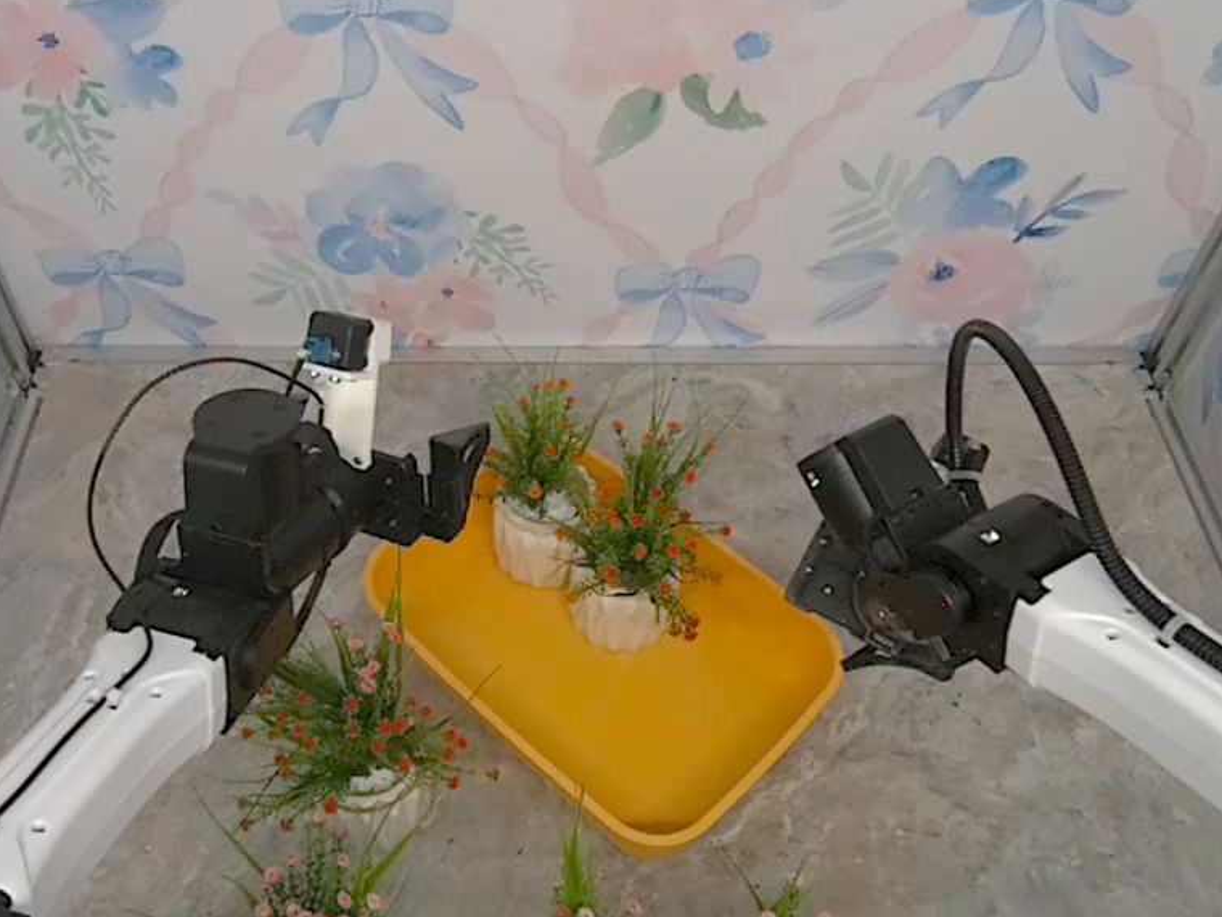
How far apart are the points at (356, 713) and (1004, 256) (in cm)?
78.4
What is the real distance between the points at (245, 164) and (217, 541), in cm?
56.7
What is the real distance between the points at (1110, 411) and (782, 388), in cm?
32.2
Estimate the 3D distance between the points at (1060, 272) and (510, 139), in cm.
56.7
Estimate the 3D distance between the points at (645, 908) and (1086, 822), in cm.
35.0
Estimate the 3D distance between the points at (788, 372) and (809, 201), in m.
0.178
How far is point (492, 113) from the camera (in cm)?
105.5
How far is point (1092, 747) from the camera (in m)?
0.965
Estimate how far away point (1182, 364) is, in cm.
124.0
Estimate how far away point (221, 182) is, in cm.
110.4
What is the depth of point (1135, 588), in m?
0.546
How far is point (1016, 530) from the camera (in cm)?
59.2
